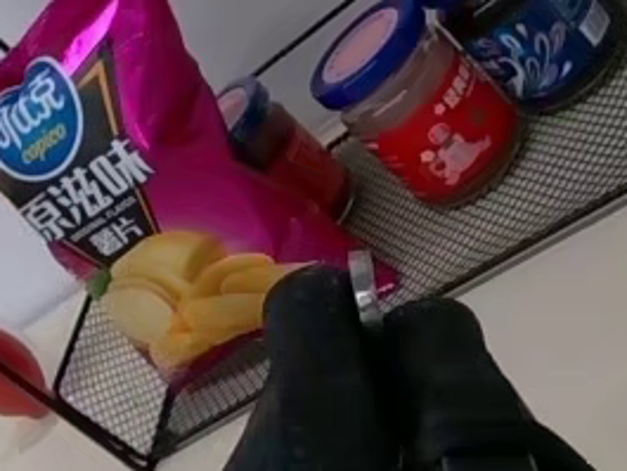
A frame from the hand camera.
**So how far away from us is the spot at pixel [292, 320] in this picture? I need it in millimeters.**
I'd estimate 89mm.

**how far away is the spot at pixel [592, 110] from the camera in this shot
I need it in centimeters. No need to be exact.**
Roughly 40cm.

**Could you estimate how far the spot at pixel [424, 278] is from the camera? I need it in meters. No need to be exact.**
Close to 0.40m.

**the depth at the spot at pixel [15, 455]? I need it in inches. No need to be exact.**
23in from the camera.

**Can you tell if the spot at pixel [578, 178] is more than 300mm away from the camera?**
Yes.

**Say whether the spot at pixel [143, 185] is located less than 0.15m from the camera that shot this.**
No.

